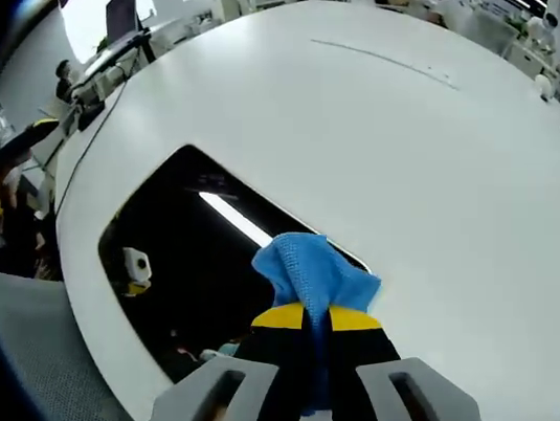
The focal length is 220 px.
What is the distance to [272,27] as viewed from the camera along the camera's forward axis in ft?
1.414

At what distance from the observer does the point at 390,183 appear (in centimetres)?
16.5

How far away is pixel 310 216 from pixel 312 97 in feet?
0.508

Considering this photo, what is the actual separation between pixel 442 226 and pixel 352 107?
0.518 feet

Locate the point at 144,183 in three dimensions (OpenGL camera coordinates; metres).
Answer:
(-0.147, 0.027, -0.206)

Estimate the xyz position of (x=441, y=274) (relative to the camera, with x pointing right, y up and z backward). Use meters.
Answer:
(0.114, -0.048, -0.123)

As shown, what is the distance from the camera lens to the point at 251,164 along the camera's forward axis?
19.5 cm

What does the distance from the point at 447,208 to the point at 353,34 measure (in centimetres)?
44.8

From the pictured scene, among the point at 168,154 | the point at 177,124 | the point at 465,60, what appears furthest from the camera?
the point at 465,60

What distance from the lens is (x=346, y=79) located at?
250 mm

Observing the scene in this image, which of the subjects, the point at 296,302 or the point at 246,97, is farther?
the point at 246,97

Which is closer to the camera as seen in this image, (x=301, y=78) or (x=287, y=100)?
(x=287, y=100)

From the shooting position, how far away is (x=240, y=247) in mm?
155

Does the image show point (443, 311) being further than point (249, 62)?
No

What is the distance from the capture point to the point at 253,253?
15.1cm

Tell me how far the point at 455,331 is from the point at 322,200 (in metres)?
0.145

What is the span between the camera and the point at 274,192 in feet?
0.581

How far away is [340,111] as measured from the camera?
0.706 ft

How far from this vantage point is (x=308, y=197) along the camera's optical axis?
0.558 feet

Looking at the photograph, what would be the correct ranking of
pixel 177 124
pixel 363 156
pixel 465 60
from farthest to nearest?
pixel 465 60
pixel 177 124
pixel 363 156

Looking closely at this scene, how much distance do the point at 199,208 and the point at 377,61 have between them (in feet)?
1.123

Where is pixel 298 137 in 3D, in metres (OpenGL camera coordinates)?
(0.017, 0.070, -0.203)

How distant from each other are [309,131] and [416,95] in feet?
0.538
